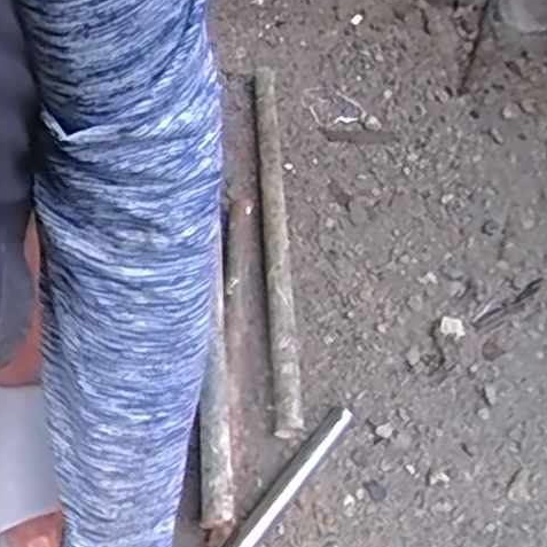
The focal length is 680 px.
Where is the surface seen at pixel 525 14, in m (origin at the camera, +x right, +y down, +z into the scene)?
(0.307, -0.315, 0.814)

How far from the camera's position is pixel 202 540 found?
50.6cm

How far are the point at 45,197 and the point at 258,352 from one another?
0.978ft

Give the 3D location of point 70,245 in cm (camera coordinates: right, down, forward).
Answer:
(-9.3, -1.3, 30.9)

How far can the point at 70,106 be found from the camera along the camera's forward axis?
0.260 metres

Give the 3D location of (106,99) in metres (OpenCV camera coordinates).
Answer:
(-0.064, -0.066, 0.256)

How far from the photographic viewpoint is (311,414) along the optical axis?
0.558 metres

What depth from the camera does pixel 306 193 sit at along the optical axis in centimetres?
66.8

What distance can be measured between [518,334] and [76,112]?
0.472 m

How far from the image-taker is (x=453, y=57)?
761 millimetres

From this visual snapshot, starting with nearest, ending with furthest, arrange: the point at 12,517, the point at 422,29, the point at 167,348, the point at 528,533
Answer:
1. the point at 167,348
2. the point at 12,517
3. the point at 528,533
4. the point at 422,29

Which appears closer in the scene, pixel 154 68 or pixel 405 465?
pixel 154 68

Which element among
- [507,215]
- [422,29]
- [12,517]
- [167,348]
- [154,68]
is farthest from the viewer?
[422,29]

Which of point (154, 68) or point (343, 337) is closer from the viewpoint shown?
point (154, 68)

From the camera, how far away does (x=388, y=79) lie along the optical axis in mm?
742

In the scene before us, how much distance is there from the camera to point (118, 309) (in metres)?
0.311

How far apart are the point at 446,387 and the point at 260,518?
7.97 inches

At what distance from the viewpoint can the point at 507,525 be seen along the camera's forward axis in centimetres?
52.5

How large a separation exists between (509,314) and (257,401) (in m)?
0.245

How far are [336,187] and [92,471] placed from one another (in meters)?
0.412

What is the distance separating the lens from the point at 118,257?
0.299m

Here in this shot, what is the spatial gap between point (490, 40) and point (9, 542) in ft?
2.305

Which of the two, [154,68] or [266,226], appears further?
[266,226]
